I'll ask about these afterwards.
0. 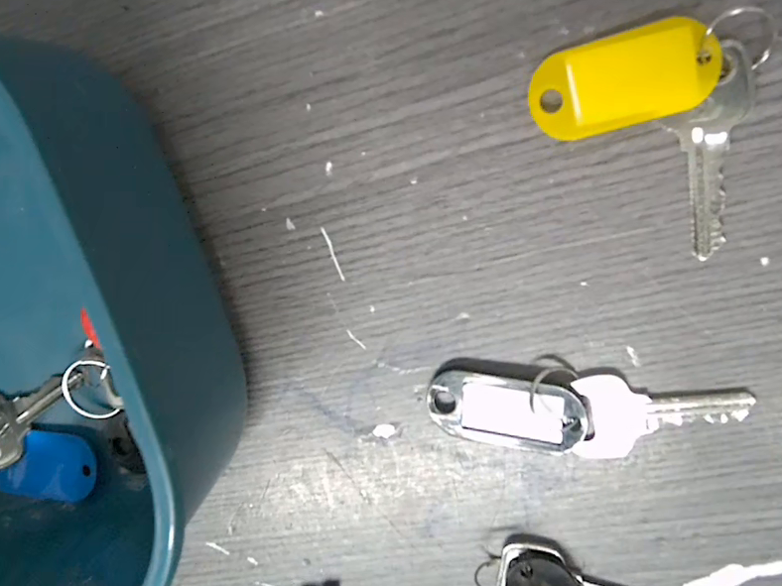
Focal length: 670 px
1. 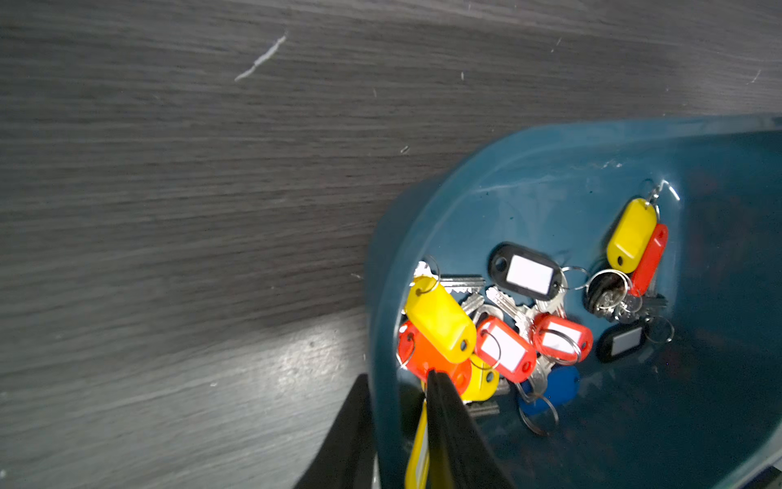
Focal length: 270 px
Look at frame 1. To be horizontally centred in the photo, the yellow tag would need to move left.
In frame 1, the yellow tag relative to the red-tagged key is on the right.
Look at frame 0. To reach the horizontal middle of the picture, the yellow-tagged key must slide left.
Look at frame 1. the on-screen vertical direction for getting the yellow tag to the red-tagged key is down
